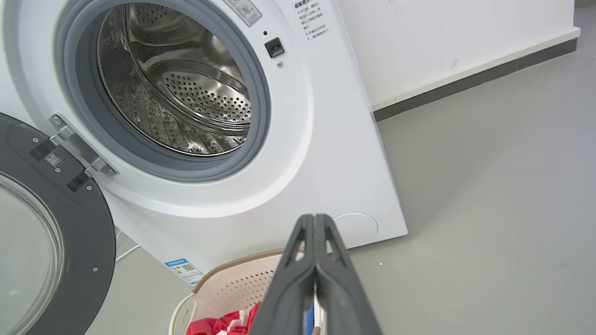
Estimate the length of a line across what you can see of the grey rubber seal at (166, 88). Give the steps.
Actual size ≈ 34.0 cm
Edges: (64, 88), (268, 88)
Apparent size = 268 - 64 = 204 px
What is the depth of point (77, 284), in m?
0.515
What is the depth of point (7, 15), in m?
0.391
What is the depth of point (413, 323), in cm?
54.8
